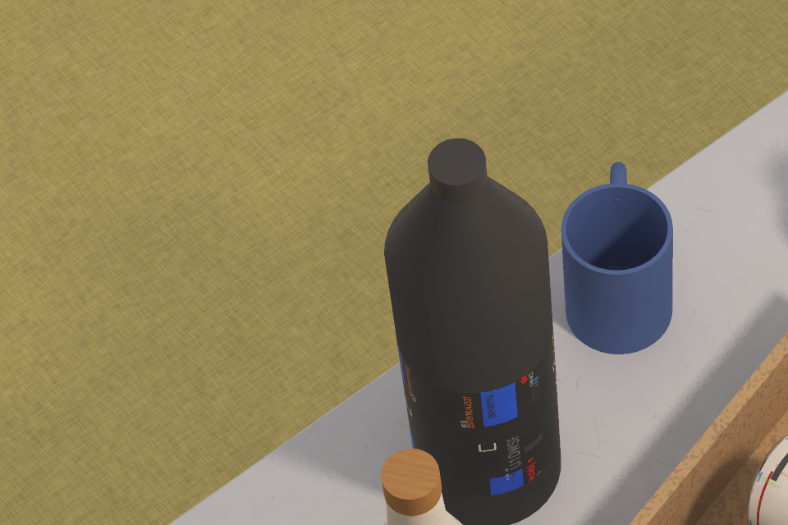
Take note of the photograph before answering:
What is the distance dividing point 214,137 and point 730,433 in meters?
1.07

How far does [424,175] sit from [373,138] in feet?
0.21

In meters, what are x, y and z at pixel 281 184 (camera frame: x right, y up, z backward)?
(-0.104, 0.071, -2.566)

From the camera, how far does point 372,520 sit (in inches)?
65.97

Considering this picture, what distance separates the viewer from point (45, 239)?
255.3 cm

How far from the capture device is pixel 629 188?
168.8 centimetres

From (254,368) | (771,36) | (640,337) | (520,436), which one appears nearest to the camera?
(520,436)

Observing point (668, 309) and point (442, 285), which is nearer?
point (442, 285)

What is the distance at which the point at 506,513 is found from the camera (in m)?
1.65

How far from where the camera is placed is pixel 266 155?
2587mm

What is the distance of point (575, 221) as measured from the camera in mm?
1698

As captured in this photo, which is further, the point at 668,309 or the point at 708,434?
the point at 668,309

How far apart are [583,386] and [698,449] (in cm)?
13.5

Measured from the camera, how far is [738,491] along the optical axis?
5.455 ft

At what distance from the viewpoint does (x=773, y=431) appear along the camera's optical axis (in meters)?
1.68

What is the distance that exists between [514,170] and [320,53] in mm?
233

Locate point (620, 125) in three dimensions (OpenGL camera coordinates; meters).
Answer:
(0.208, 0.127, -2.573)
